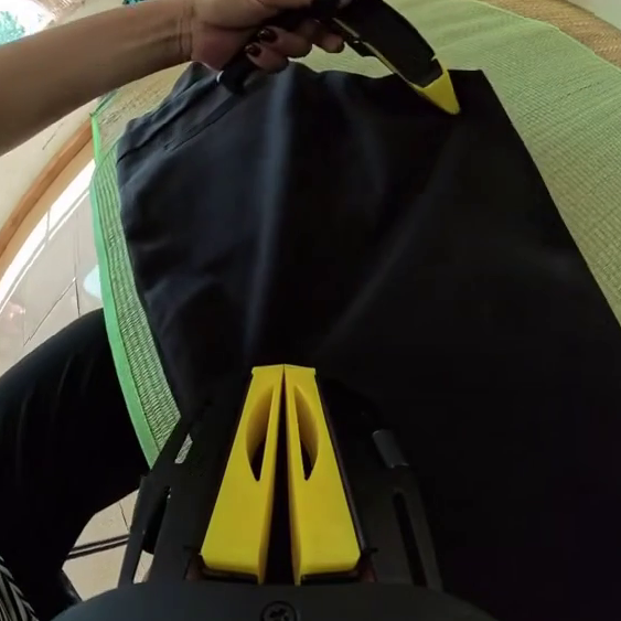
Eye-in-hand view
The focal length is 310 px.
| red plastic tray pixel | Not in the image. |
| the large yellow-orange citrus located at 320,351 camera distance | Can't see any large yellow-orange citrus. |
